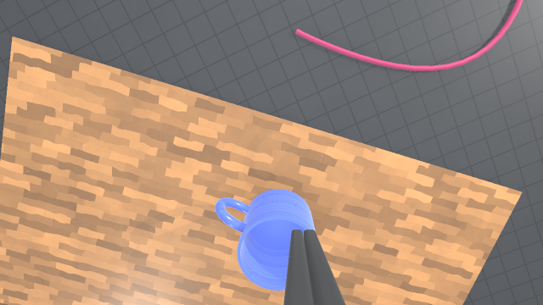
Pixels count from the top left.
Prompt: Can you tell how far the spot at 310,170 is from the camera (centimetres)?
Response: About 37cm.

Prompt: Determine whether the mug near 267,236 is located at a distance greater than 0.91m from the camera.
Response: no

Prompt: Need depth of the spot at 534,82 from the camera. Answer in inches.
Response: 13in.

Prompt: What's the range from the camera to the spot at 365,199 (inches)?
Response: Around 15in.

